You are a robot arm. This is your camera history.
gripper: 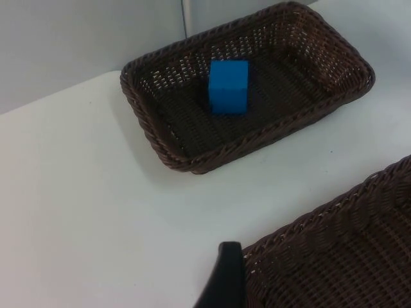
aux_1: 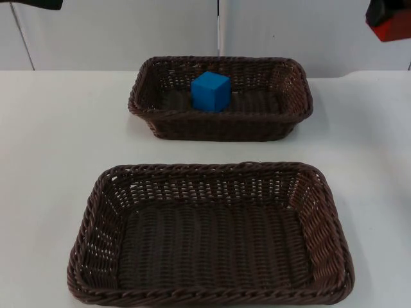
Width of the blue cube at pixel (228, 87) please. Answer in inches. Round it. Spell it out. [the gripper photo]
two inches
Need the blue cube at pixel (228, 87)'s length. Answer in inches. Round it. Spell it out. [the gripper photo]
three inches
